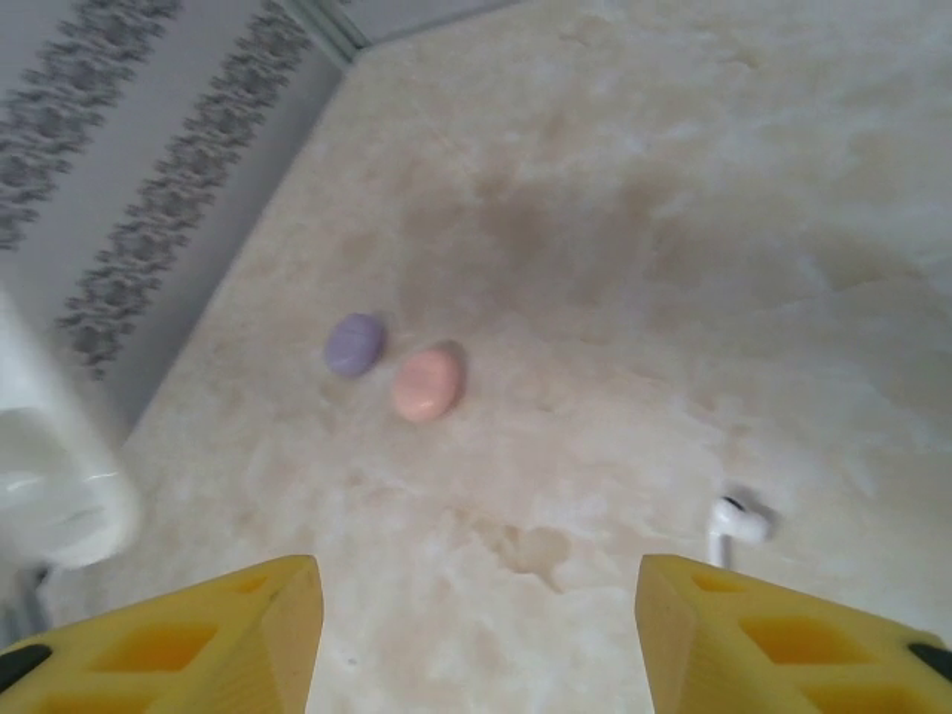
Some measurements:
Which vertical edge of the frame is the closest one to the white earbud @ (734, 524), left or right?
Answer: right
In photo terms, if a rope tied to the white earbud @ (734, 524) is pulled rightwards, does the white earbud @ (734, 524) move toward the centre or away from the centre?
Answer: away from the centre
